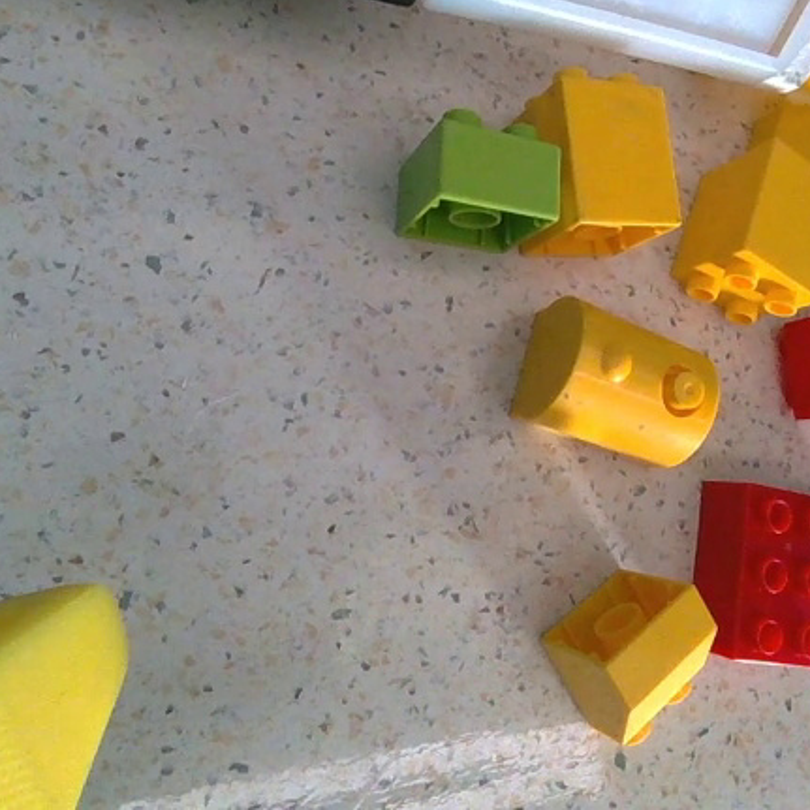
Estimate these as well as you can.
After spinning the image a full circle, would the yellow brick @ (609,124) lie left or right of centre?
right
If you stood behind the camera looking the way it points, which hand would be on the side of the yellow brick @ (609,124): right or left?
right
